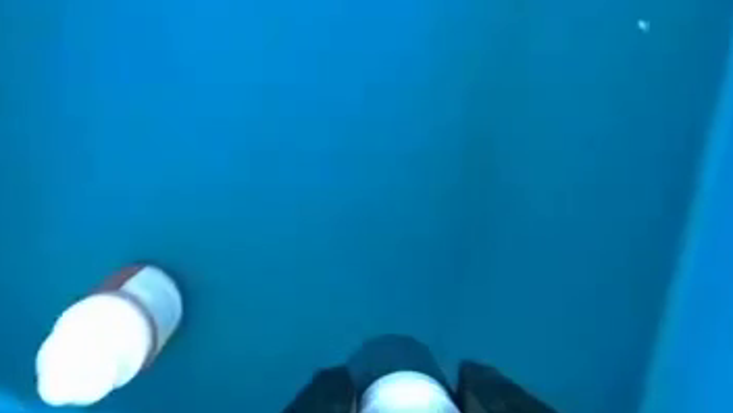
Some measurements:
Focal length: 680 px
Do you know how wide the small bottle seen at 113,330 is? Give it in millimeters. 17 mm
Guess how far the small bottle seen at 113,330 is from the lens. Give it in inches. 4.9 in
